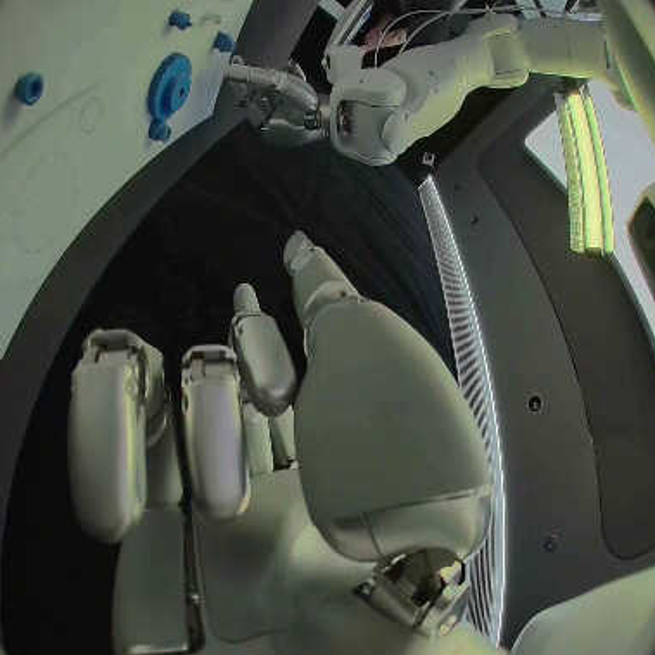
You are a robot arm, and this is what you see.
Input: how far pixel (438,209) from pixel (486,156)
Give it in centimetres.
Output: ~78.2 centimetres
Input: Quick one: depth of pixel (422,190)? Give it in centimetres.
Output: ~274.5 centimetres
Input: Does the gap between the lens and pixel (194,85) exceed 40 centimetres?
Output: no
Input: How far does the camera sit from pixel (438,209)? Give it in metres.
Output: ~2.374 metres
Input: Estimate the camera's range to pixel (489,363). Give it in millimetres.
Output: ~1338 millimetres
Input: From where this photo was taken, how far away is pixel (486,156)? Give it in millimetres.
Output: ~2005 millimetres
